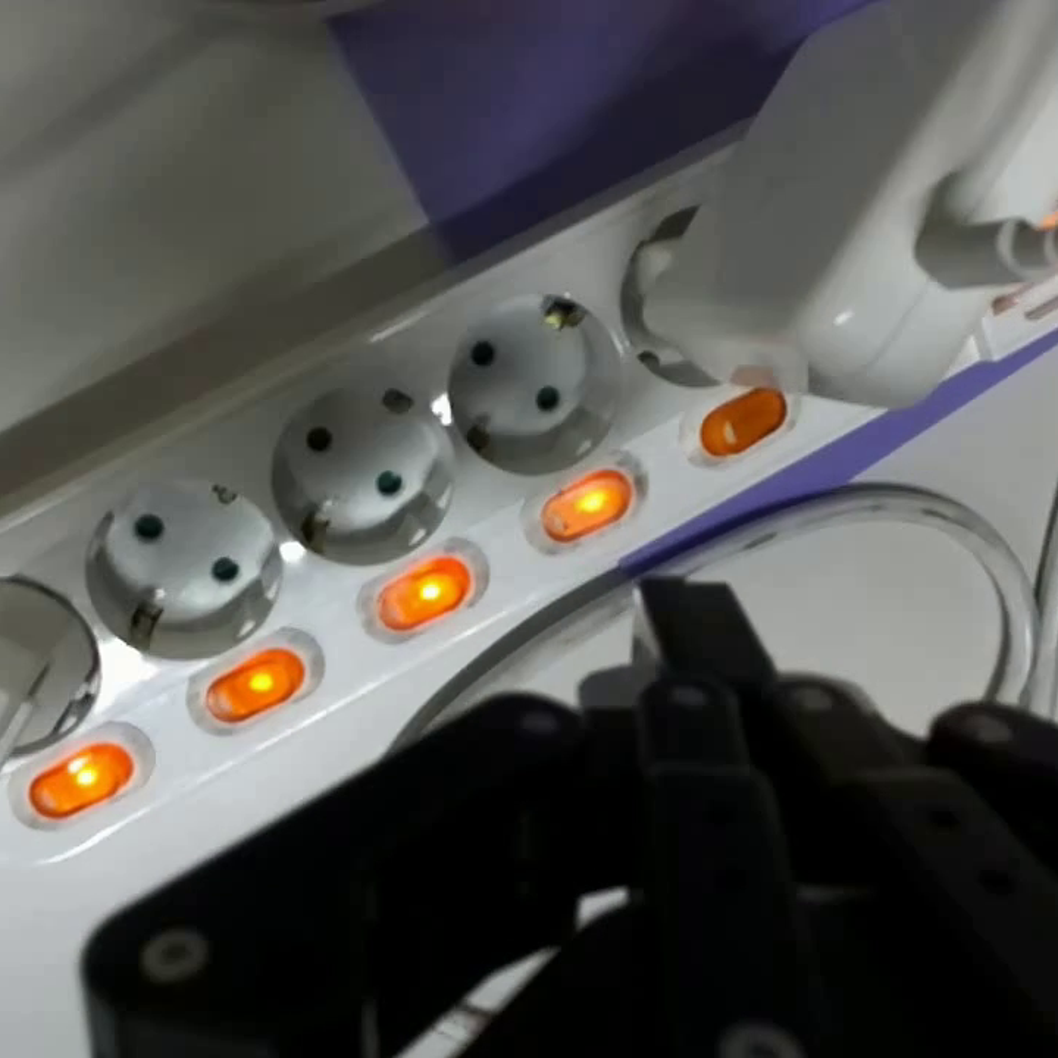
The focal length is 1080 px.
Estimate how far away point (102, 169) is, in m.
0.238
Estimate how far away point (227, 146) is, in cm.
24.3
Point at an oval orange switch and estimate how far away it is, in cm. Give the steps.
Position in the image: (259, 685)
Endpoints: (207, 709), (303, 661)
Size in the image = √((303 − 207)² + (709 − 661)²) = 107 px
True size ≈ 2.3 cm
Depth = focal length × true size ÷ size in the image = 1080 × 2.3 ÷ 107 = 23.2 cm
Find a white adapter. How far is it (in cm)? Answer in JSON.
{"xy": [938, 108], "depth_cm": 16.3}
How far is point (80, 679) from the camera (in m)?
0.224
